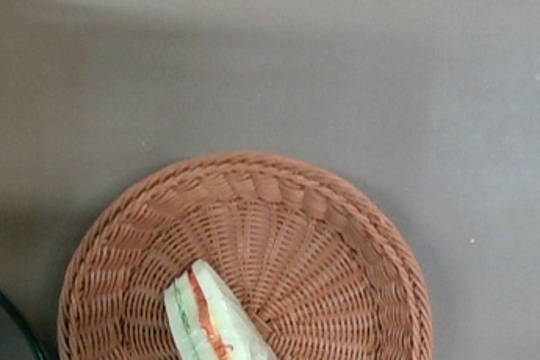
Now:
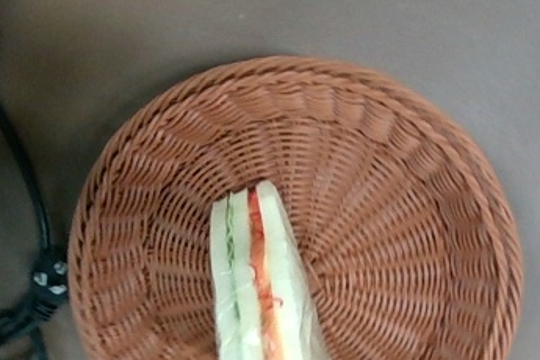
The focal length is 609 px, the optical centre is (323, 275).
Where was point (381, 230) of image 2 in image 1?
[302, 270]
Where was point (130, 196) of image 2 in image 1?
[98, 306]
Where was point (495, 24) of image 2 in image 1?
[334, 86]
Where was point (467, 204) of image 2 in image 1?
[356, 227]
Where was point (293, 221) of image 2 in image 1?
[231, 285]
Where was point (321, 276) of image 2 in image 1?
[268, 321]
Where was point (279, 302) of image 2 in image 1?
[230, 347]
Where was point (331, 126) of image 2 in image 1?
[236, 202]
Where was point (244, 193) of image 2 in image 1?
[185, 275]
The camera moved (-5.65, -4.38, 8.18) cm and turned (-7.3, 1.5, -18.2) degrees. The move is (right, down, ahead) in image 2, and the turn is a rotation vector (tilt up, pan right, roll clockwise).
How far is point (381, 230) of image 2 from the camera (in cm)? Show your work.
In image 1: (302, 270)
Lens distortion: small
Corrected for the turn = (302, 270) rotated by (7.3, -1.5, 18.2) degrees = (301, 184)
Disparity in x = 301 − 381 = -80 px
Pixels from centre = 301 − 323 = -22 px
Depth = (focal length × move right − pixels from centre × move ahead) ÷ disparity = (609 × (-5.65) − (-22) × 8.18) ÷ (-80) = (-3440.85 − (-179.96)) ÷ (-80) = -3260.89 ÷ (-80) = 40.8 cm
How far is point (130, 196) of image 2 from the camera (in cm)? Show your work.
In image 1: (98, 306)
Lens distortion: small
Corrected for the turn = (98, 306) rotated by (7.3, -1.5, 18.2) degrees = (92, 154)
Disparity in y = 154 − 196 = -42 px
Pixels from centre = 154 − 275 = -121 px
Depth = (focal length × move down − pixels from centre × move ahead) ÷ disparity = (609 × (-4.38) − (-121) × 8.18) ÷ (-42) = (-2667.42 − (-989.78)) ÷ (-42) = -1677.64 ÷ (-42) = 39.9 cm
